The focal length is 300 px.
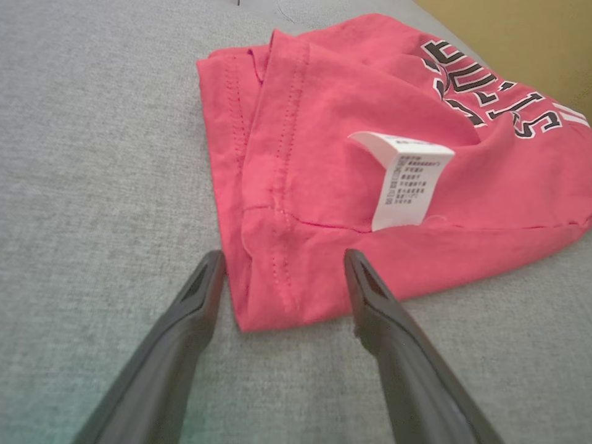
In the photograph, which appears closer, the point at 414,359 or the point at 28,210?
the point at 414,359

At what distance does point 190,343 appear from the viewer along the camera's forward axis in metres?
0.07

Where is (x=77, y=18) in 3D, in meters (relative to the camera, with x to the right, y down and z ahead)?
(-0.127, -0.119, 0.169)

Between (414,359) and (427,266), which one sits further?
(427,266)

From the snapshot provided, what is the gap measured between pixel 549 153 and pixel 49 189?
306 millimetres

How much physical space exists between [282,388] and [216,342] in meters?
0.02

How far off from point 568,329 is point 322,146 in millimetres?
148

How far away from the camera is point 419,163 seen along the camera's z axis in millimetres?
114

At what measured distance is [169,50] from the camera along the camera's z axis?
17.5cm

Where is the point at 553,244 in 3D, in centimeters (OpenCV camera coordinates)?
(14.1, 1.2, 16.6)

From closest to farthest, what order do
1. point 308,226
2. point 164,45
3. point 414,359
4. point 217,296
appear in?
point 414,359, point 217,296, point 308,226, point 164,45

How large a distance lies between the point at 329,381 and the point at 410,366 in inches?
1.47

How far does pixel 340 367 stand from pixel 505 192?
0.510 ft

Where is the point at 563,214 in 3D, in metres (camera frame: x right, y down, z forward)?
(0.164, -0.004, 0.187)

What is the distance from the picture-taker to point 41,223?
0.09 metres

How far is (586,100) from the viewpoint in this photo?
2.005 ft

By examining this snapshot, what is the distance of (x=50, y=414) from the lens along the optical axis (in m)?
0.07

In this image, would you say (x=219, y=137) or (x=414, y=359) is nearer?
(x=414, y=359)

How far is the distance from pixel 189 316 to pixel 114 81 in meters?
0.13

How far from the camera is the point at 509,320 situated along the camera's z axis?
0.13 m

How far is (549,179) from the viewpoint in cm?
20.7

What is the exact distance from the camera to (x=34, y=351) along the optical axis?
0.07 metres

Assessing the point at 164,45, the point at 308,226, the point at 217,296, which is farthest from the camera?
the point at 164,45
